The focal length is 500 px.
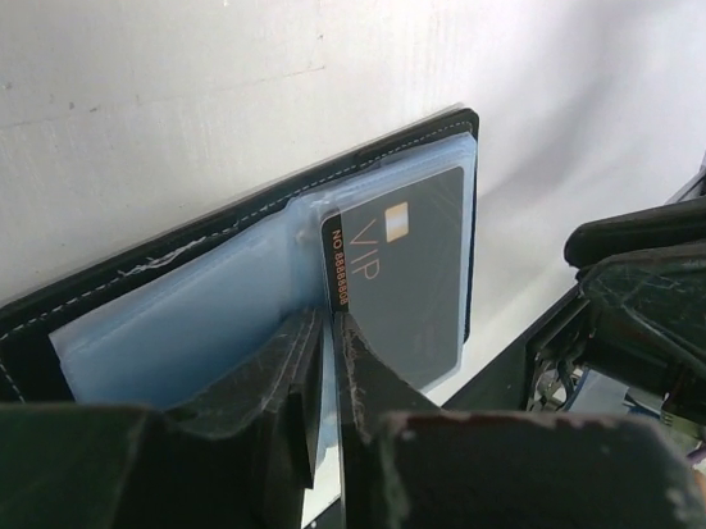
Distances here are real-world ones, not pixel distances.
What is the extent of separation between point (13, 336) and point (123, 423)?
7.5 cm

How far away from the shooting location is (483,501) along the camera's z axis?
0.098 feet

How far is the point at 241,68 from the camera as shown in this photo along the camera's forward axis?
0.363 feet

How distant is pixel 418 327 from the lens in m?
0.18

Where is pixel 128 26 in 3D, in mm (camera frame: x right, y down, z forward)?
(-42, -44, 91)

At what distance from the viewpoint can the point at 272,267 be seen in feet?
0.42

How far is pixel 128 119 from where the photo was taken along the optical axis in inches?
3.81

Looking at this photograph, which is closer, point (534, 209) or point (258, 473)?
point (258, 473)

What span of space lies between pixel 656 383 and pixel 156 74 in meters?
0.36

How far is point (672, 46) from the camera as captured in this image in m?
0.32

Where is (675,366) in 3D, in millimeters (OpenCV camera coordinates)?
(210, 67, 328)

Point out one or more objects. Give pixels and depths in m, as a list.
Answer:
- card holder (118, 286): 0.103 m
- dark VIP card (406, 277): 0.164 m

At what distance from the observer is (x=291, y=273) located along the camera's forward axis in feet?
0.44

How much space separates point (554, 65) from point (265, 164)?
152 millimetres

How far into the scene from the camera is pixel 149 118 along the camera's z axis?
0.10 m

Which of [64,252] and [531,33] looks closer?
[64,252]

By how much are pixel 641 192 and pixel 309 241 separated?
342mm

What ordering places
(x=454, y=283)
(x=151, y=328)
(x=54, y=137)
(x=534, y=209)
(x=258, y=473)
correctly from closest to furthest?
1. (x=258, y=473)
2. (x=54, y=137)
3. (x=151, y=328)
4. (x=454, y=283)
5. (x=534, y=209)
